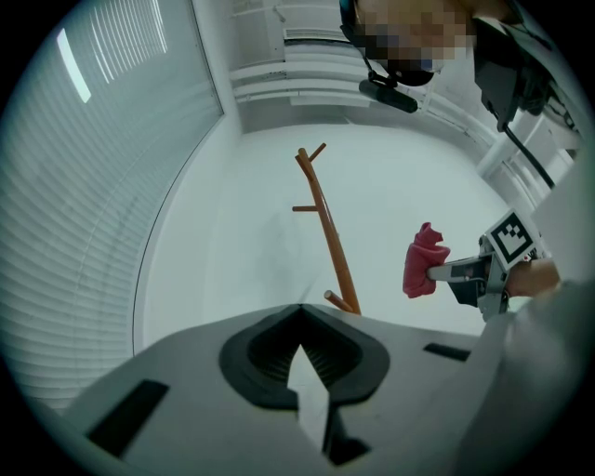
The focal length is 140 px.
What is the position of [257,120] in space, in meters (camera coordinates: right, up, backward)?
(-0.429, 1.243, -1.205)

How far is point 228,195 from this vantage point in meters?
0.736

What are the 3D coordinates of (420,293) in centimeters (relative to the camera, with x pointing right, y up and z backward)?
(23.6, -10.8, -20.9)

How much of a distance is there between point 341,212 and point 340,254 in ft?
1.233

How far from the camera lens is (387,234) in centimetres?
57.7

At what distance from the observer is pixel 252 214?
0.667m

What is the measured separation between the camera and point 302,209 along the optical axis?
1.372 feet

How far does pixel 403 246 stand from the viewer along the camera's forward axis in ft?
1.795

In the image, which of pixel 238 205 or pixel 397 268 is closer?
pixel 397 268

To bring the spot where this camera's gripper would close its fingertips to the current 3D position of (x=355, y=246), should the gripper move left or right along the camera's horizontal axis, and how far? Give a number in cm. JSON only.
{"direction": "right", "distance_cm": 23.2}

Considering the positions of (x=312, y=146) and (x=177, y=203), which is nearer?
(x=177, y=203)

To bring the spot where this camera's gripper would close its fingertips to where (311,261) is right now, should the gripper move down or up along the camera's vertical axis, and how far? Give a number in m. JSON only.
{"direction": "down", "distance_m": 0.044}

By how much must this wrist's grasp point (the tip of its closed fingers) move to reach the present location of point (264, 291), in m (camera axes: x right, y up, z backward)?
(-0.138, -0.154, -0.399)

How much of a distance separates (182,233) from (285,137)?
103.3 centimetres

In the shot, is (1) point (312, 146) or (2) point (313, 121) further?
(2) point (313, 121)

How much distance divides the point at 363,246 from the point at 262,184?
617 mm

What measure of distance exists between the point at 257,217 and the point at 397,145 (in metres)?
1.248

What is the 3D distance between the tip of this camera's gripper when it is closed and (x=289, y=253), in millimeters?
464

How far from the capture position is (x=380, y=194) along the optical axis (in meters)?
0.676

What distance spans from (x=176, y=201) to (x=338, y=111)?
5.515 ft

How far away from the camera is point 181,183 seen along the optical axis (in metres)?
0.428

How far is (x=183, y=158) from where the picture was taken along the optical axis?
17.33 inches

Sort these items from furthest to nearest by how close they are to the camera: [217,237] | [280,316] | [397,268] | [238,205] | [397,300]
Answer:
1. [238,205]
2. [217,237]
3. [397,268]
4. [397,300]
5. [280,316]

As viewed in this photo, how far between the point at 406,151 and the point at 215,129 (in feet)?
4.586

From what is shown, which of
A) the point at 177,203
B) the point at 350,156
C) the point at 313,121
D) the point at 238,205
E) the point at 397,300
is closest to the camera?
the point at 177,203

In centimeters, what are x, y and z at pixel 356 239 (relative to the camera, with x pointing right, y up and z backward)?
(25.0, -0.9, -57.8)

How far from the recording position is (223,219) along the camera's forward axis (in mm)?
663
